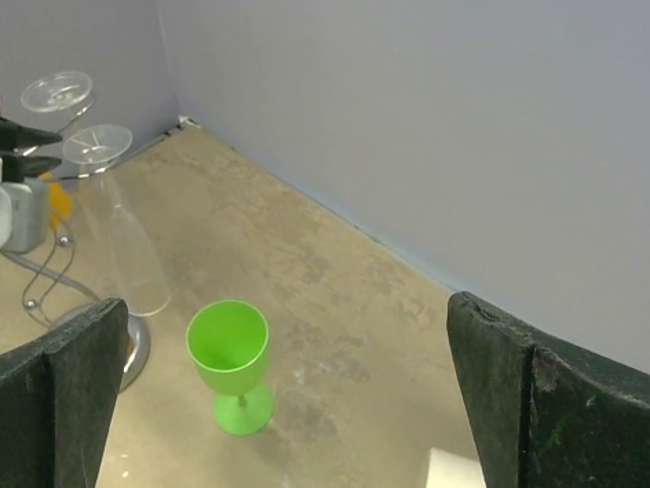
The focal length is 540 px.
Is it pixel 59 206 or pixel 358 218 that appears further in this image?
pixel 358 218

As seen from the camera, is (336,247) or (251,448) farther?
(336,247)

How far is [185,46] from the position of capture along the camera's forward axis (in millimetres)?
943

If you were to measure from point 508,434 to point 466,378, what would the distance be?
0.027 m

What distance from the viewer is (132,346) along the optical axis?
2.304ft

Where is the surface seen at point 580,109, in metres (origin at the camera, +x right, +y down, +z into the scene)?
(0.250, -0.132, 0.543)

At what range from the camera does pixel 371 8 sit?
64.4cm

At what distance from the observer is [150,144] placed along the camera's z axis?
1.038 metres

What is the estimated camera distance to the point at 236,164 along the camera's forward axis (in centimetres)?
97.3

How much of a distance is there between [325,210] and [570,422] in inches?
32.16

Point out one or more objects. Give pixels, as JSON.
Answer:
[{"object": "hanging glass", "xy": [124, 248]}]

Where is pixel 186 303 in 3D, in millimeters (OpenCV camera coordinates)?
(-199, 86, 766)

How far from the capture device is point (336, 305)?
77.0 centimetres

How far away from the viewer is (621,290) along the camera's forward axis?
2.047 ft

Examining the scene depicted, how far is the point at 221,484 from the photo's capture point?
60.1 centimetres

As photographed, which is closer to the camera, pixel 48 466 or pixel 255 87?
pixel 48 466

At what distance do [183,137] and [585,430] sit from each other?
1.020 meters

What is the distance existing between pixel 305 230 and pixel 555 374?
2.553ft
